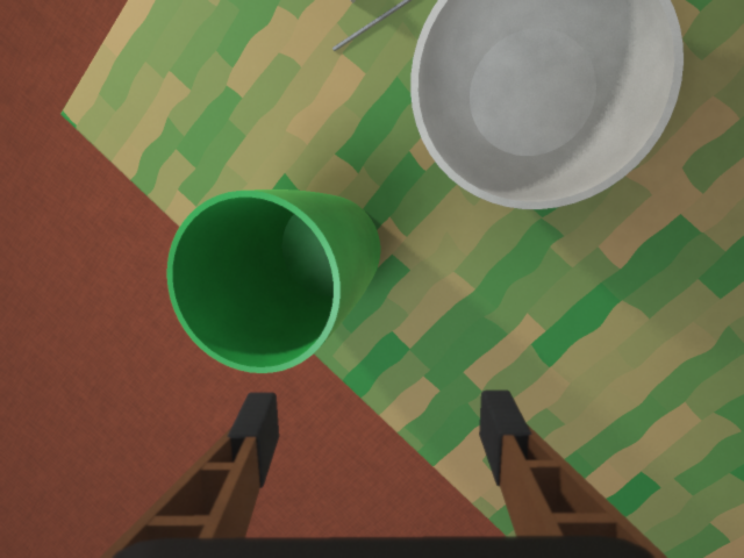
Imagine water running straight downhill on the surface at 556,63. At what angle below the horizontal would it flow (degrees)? 0 deg
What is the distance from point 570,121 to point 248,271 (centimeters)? 23 cm
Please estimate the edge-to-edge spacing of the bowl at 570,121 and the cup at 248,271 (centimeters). 6 cm
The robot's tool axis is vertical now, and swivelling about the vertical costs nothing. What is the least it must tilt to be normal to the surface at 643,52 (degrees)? 64 deg
